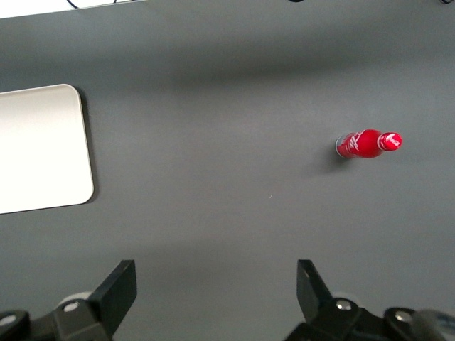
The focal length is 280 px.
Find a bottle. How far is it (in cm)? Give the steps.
Position in the image: (367, 143)
Opposite edges: (368, 129), (368, 158)
Span in the image = 158 - 129 = 29 px
Physical span: about 4.8 cm
Depth = focal length * physical span / span in the image = 280 * 4.8 / 29 = 46.3 cm
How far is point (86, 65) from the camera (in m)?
0.600
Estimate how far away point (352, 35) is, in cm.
58.0
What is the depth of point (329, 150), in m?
0.590
